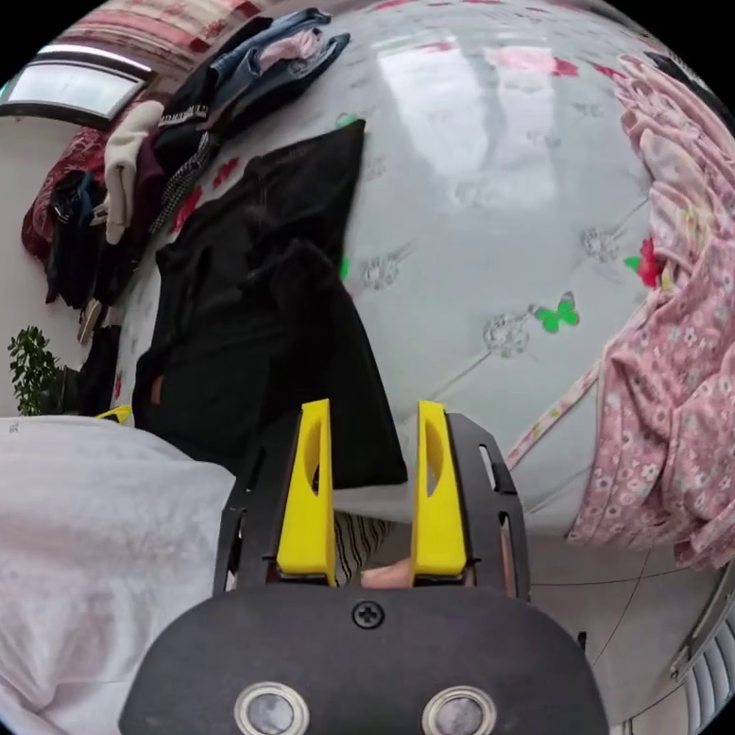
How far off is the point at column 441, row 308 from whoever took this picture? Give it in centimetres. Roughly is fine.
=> 21cm, roughly.
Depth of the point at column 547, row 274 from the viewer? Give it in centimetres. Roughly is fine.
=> 18cm.
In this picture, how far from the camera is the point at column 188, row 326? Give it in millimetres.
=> It's 374mm away.
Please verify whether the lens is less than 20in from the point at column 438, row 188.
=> Yes.
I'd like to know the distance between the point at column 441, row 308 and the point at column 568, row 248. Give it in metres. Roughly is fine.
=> They're about 0.12m apart.
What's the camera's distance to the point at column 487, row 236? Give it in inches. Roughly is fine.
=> Looks like 8in.
